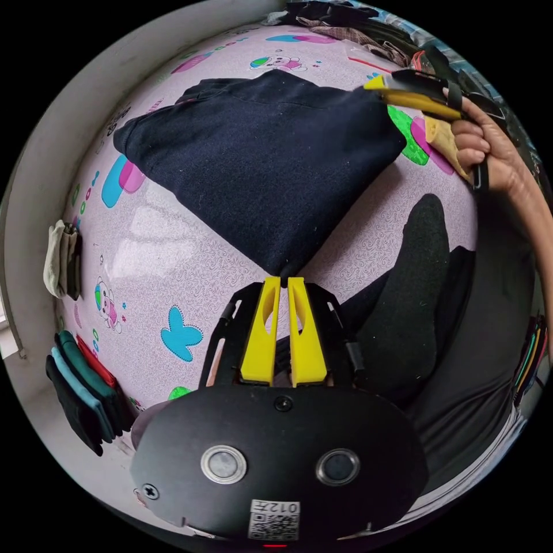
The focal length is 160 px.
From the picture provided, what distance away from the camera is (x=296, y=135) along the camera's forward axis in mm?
168

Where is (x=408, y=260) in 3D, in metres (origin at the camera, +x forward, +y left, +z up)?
(0.142, -0.141, 0.022)

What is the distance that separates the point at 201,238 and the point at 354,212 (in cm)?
22.6

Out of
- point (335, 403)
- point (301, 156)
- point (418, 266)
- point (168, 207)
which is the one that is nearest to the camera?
point (335, 403)

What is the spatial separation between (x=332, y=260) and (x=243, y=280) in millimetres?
126

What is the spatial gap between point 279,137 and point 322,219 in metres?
0.141

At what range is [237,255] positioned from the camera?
221 millimetres

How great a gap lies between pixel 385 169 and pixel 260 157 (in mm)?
193

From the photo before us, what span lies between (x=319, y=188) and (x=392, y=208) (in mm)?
126

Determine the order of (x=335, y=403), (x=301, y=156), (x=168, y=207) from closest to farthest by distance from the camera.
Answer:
(x=335, y=403) → (x=301, y=156) → (x=168, y=207)

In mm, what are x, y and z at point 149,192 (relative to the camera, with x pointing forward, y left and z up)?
(221, 248, 171)

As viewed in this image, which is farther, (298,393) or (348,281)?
(348,281)

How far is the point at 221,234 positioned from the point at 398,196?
27.4 cm

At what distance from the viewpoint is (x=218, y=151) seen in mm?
184

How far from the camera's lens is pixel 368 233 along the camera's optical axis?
0.659ft

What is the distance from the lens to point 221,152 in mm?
184

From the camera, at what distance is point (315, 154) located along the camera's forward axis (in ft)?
0.549

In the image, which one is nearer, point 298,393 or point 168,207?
point 298,393

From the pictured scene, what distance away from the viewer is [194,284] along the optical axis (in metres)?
0.233

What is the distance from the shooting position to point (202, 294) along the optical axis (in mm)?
233

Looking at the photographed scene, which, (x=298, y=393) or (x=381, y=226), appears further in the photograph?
(x=381, y=226)

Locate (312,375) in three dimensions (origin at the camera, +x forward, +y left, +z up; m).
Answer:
(0.063, -0.015, -0.041)

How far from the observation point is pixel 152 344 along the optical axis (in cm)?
25.7
